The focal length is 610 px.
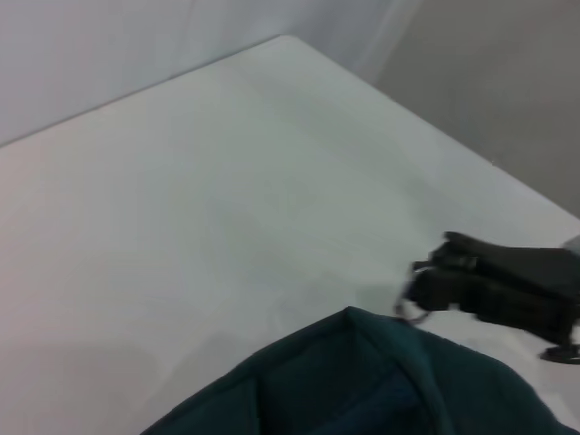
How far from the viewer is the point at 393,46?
1402 mm

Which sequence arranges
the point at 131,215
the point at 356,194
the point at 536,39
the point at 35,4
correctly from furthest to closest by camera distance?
the point at 536,39
the point at 356,194
the point at 131,215
the point at 35,4

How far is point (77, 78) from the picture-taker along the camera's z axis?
1.551 feet

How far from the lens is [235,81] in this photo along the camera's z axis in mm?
669

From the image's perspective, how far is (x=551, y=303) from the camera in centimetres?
37.9

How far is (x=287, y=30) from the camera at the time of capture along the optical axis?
0.796m

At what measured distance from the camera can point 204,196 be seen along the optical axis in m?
0.510

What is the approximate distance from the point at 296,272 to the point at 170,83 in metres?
0.247

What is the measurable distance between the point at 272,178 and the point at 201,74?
158 millimetres

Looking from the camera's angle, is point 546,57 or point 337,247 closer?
point 337,247

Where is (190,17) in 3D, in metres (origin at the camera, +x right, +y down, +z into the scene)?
(-0.091, -0.183, 0.558)

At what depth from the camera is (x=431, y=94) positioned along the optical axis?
1.416 metres

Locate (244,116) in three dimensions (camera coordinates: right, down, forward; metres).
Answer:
(-0.047, -0.104, 0.626)

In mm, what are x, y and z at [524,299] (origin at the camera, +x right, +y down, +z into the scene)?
(147, 51, 384)

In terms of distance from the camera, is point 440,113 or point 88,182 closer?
point 88,182

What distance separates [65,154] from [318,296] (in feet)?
0.741

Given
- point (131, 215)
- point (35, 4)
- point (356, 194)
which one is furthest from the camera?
point (356, 194)

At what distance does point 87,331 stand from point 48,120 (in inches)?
7.56

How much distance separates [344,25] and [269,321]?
681mm

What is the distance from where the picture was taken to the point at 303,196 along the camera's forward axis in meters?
0.569

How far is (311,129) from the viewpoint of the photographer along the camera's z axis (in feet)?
2.182

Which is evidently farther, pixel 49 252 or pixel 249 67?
pixel 249 67

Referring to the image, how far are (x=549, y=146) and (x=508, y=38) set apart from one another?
24.9 centimetres
